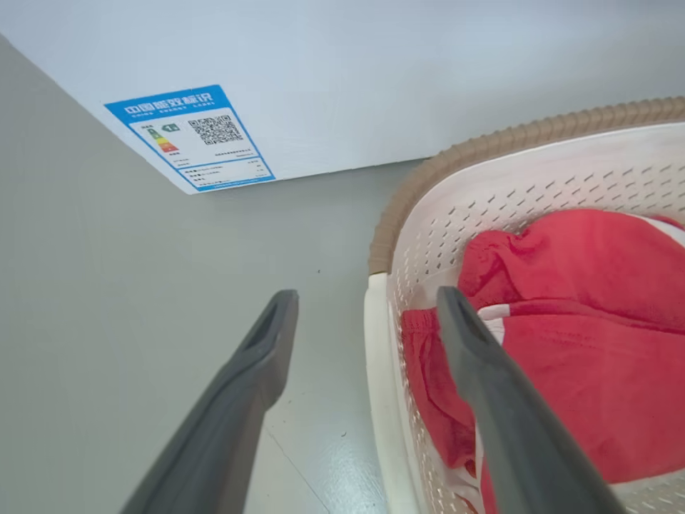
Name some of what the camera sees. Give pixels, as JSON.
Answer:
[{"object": "blue label", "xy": [189, 135]}]

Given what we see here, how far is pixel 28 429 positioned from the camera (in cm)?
29.2

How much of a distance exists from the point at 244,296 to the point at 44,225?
21.8 cm

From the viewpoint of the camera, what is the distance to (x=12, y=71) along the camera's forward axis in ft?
1.332

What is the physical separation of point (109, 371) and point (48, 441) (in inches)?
2.81

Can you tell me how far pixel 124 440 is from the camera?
0.913ft

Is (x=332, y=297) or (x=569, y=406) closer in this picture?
(x=569, y=406)

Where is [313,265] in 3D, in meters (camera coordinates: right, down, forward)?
(-0.024, 0.007, 0.290)

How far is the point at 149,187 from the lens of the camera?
33.6cm

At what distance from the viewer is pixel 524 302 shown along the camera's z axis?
0.208 meters

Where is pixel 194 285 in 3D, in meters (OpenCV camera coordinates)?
(-0.124, 0.024, 0.303)

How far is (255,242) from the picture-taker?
303 mm

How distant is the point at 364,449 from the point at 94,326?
24.6cm

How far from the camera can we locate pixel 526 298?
0.209m

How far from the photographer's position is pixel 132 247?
322mm

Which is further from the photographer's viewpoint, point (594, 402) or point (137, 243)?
point (137, 243)

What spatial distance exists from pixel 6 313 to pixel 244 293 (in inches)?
8.87
